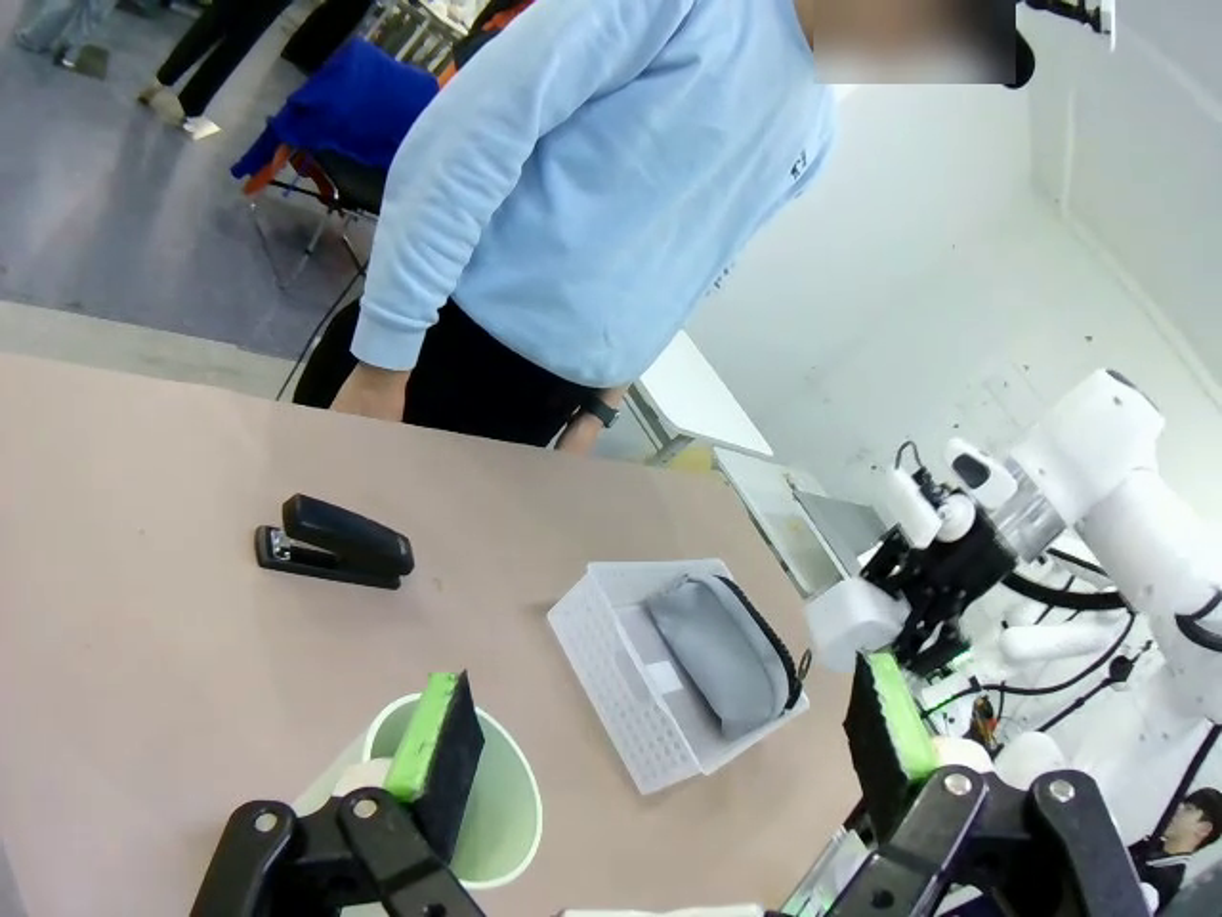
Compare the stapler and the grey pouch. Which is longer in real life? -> The grey pouch
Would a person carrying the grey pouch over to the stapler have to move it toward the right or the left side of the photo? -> Left
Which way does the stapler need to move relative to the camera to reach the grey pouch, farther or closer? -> Farther
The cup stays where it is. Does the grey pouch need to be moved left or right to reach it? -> Left
